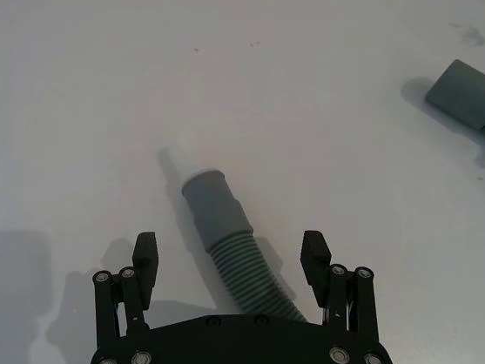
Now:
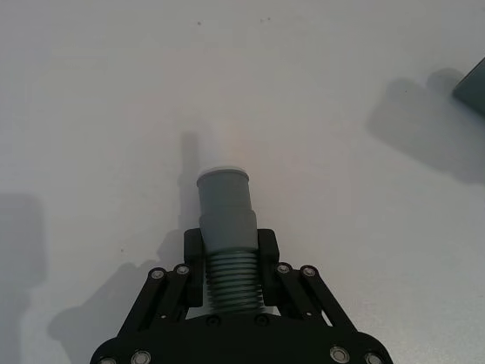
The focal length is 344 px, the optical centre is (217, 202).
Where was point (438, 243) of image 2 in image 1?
[416, 229]
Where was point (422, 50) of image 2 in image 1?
[396, 63]
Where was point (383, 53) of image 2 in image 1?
[360, 67]
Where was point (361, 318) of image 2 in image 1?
hidden
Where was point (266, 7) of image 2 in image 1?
[254, 33]
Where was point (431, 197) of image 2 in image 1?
[408, 189]
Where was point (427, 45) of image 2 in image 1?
[400, 58]
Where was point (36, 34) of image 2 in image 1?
[58, 65]
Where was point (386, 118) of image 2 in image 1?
[364, 123]
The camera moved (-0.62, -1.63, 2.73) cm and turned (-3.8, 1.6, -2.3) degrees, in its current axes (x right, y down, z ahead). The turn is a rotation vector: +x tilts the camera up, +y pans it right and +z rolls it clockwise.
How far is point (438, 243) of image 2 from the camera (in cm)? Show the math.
Match in image 1: (416, 229)
Lens distortion: small
Corrected for the turn = (416, 229) rotated by (3.8, -1.6, 2.3) degrees = (402, 214)
Parallax in x = 402 - 438 = -36 px
Pixels from centre = 402 - 217 = 185 px
Depth = (focal length * move right - pixels from centre * move ahead) / parallax = (344 * (-0.62) - 185 * 2.73) / (-36) = (-213.28 - 505.05) / (-36) = -718.33 / (-36) = 20.0 cm
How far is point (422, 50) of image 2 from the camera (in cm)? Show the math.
Match in image 1: (396, 63)
Lens distortion: small
Corrected for the turn = (396, 63) rotated by (3.8, -1.6, 2.3) degrees = (395, 45)
Parallax in x = 395 - 422 = -27 px
Pixels from centre = 395 - 217 = 178 px
Depth = (focal length * move right - pixels from centre * move ahead) / parallax = (344 * (-0.62) - 178 * 2.73) / (-27) = (-213.28 - 485.94) / (-27) = -699.22 / (-27) = 25.9 cm
